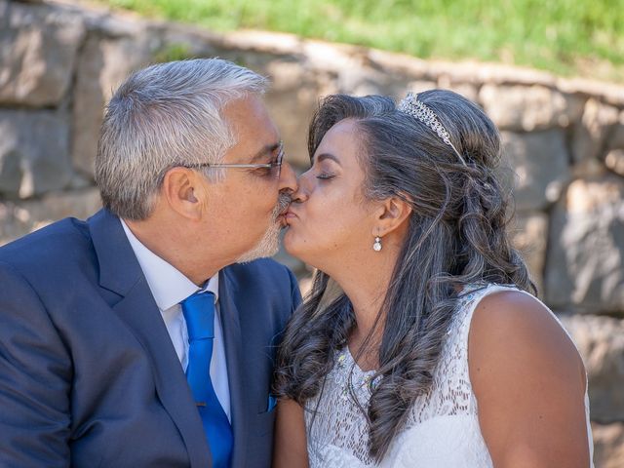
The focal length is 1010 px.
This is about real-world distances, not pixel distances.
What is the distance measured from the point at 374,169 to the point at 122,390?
3.20 feet

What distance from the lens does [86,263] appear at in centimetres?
287

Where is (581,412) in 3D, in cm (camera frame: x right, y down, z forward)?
(73, 48, 273)

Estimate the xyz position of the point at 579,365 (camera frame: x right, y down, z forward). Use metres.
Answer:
(0.74, 0.36, 2.78)

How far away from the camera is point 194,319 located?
301cm

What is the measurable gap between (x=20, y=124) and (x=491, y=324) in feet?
8.69

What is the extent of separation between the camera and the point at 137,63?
474 centimetres

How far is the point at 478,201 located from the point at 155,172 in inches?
38.3

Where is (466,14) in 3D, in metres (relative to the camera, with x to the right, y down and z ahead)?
(0.94, -1.34, 6.13)

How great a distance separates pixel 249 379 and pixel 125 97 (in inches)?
37.5

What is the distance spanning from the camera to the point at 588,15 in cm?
632

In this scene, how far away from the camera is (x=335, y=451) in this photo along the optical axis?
3139 millimetres

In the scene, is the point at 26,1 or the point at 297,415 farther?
the point at 26,1

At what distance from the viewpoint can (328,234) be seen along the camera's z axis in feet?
9.85

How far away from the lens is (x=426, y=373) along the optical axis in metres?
2.89

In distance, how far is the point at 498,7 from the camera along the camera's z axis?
244 inches

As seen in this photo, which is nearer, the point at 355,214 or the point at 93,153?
the point at 355,214

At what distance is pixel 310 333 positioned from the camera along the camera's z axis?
3309 mm

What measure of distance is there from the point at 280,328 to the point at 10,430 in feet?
3.52

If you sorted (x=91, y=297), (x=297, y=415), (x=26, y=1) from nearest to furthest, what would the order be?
(x=91, y=297) < (x=297, y=415) < (x=26, y=1)

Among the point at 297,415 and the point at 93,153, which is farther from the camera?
the point at 93,153

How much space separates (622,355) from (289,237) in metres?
3.07

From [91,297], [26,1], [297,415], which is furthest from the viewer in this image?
[26,1]
